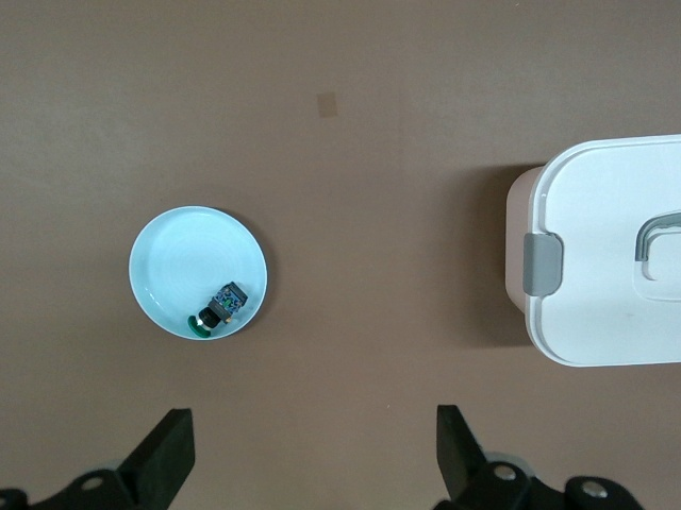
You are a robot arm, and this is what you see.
**Question:** Which one is deeper in the image, the spot at pixel (62, 66) or the spot at pixel (552, 387)?
**Answer:** the spot at pixel (552, 387)

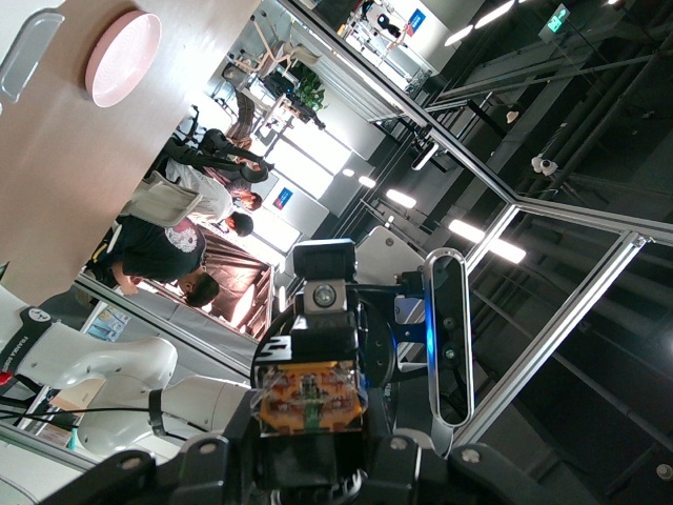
**Question:** Which one is deeper in the image, the spot at pixel (335, 439) or the spot at pixel (83, 192)?
**Answer:** the spot at pixel (83, 192)

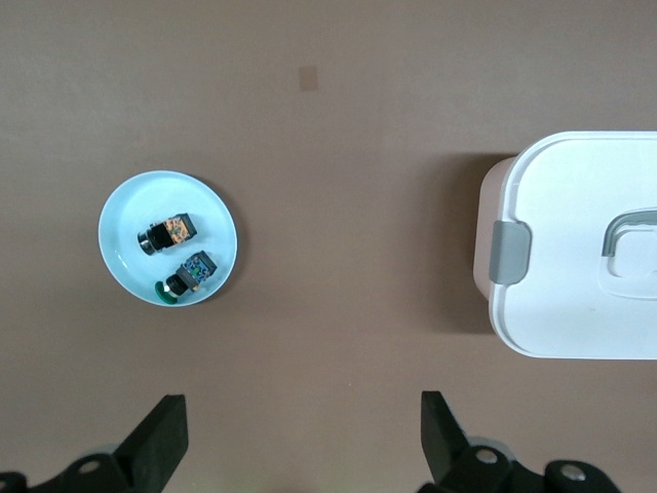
**Question:** Which one is deeper in the image, the spot at pixel (155, 448) or the spot at pixel (352, 419)?
**Answer:** the spot at pixel (352, 419)

